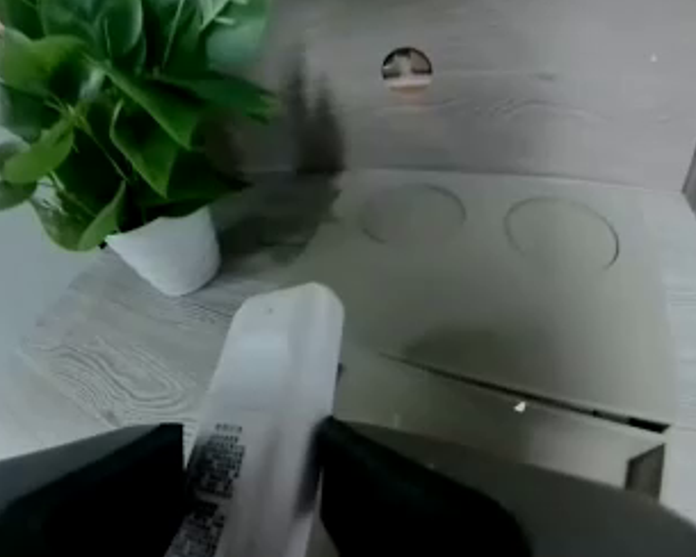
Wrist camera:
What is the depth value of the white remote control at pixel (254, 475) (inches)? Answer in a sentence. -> The white remote control at pixel (254, 475) has a depth from the camera of 3.4 in.
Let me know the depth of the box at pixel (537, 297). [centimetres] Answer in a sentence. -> The box at pixel (537, 297) sits 20.4 cm from the camera.
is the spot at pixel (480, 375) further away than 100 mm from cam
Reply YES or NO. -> YES
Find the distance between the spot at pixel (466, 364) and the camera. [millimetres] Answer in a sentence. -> The spot at pixel (466, 364) appears at a camera distance of 185 mm.
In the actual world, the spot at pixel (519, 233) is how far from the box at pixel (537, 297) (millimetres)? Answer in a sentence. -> The real-world distance between the spot at pixel (519, 233) and the box at pixel (537, 297) is approximately 55 mm.
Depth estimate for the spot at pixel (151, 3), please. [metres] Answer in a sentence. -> From the lens, the spot at pixel (151, 3) is about 0.129 m away.
